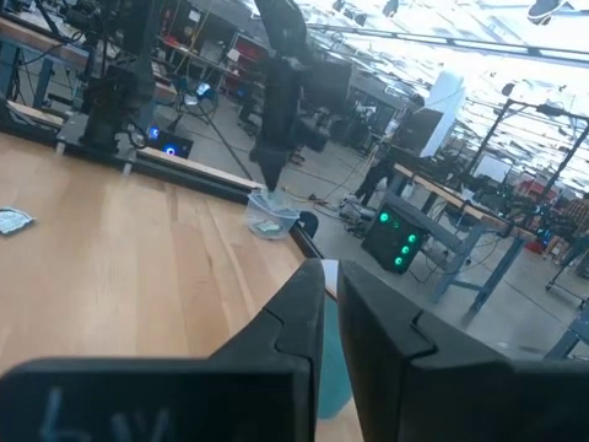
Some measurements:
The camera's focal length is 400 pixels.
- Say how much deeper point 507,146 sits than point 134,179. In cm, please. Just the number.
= 320
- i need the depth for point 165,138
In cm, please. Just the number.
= 290
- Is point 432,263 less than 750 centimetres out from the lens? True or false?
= True
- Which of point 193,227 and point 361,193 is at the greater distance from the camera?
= point 361,193
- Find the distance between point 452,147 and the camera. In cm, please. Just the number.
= 404
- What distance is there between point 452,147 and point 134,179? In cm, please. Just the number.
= 390
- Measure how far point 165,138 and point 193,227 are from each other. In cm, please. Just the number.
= 250
